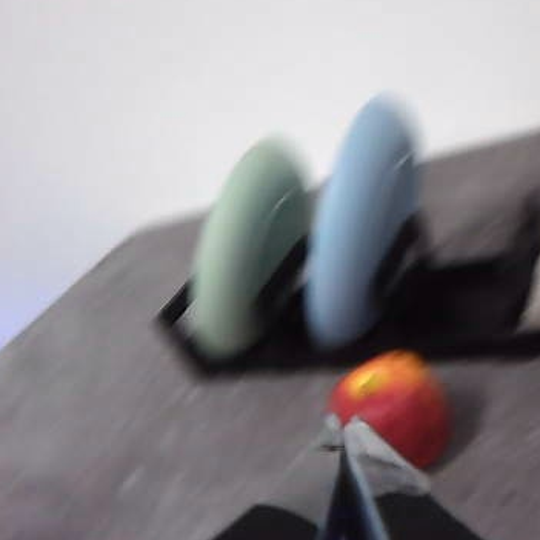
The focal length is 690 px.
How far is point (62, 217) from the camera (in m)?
1.176
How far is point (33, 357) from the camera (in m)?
0.879
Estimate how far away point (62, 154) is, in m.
1.090
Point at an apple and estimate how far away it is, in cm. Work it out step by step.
Pixel: (391, 405)
Opposite edges: (348, 374), (449, 429)
Size in the image = √((449 - 348)² + (429 - 374)²) = 115 px
Real size ≈ 7.2 cm
Distance = focal length · real size / size in the image = 690 · 7.2 / 115 = 43.2 cm
